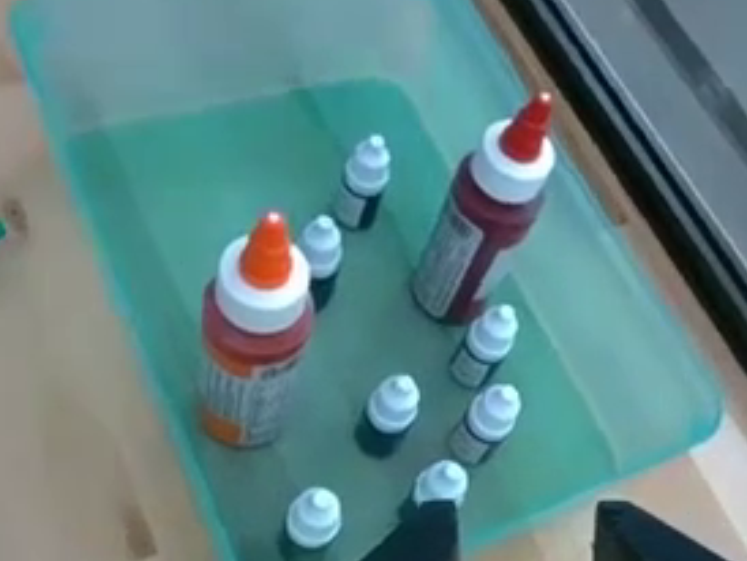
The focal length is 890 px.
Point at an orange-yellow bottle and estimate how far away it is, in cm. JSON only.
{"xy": [254, 295], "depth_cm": 25.9}
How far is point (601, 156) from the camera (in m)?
0.46
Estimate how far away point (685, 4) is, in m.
2.02
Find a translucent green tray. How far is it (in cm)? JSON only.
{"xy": [211, 77], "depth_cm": 39.7}
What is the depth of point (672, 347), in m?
0.34
